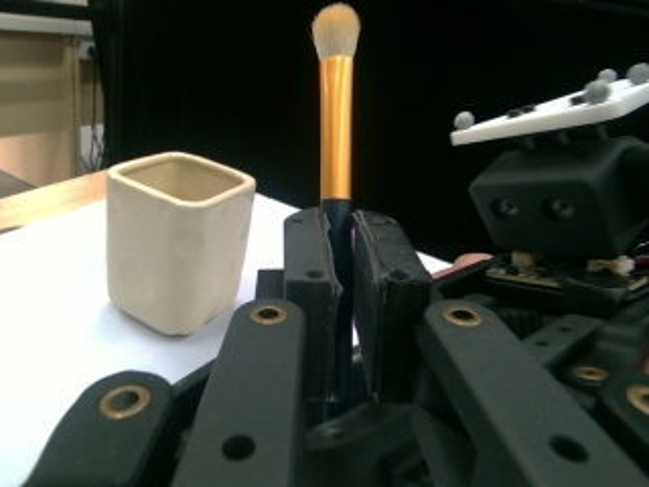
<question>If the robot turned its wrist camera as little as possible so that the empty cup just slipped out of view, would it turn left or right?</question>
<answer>Right.</answer>
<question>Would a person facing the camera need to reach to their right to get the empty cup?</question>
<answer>Yes.</answer>
